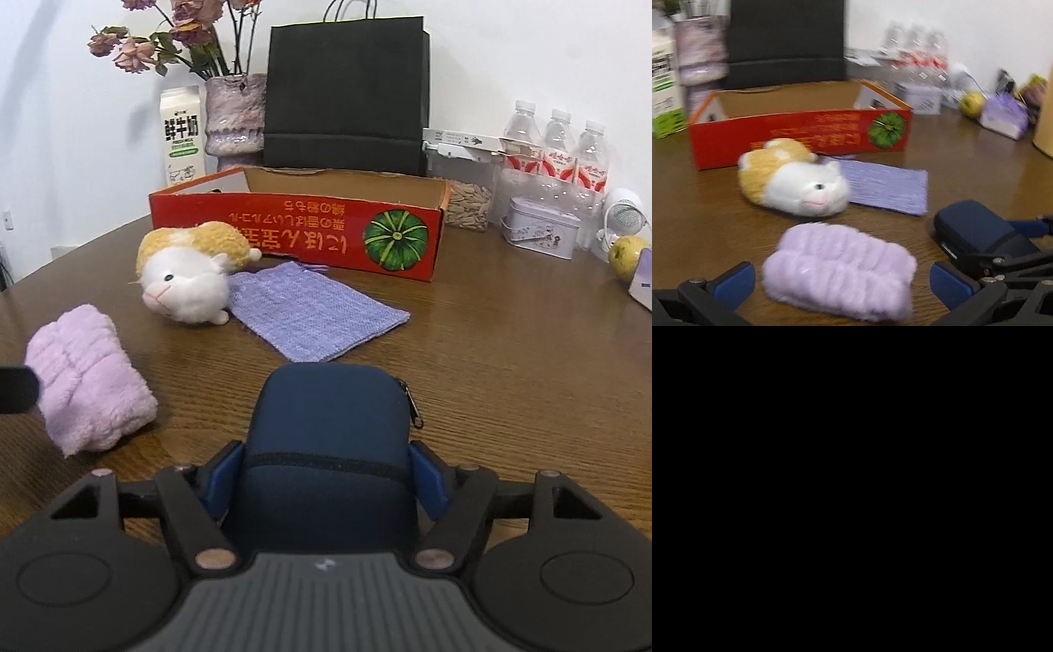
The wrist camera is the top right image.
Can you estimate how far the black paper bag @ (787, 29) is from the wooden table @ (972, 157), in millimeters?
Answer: 431 mm
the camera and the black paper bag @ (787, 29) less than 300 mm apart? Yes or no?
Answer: no
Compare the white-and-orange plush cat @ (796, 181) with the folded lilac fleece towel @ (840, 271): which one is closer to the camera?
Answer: the folded lilac fleece towel
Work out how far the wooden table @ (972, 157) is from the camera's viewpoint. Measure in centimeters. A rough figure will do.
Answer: 43 cm
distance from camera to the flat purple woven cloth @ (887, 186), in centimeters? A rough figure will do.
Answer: 32 cm
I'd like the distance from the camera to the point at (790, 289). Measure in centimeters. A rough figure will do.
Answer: 15 cm
